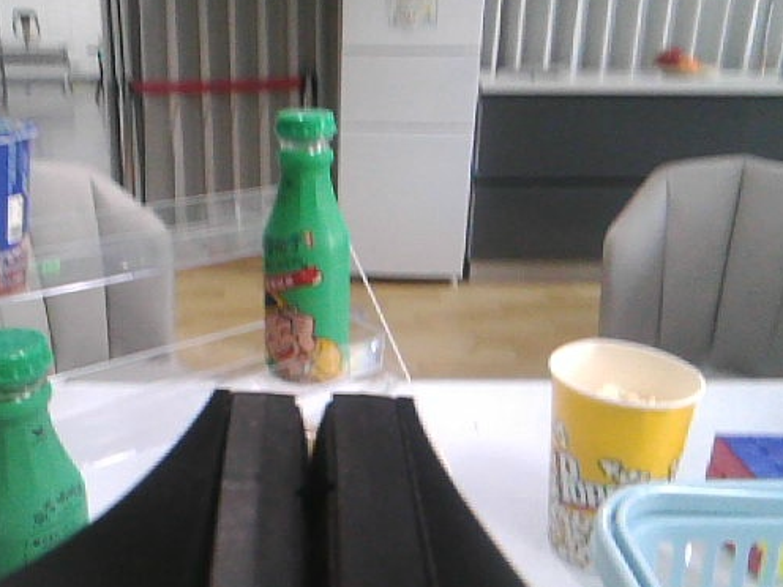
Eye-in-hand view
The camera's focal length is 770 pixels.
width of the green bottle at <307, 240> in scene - 6 centimetres.
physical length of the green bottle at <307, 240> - 20 centimetres.
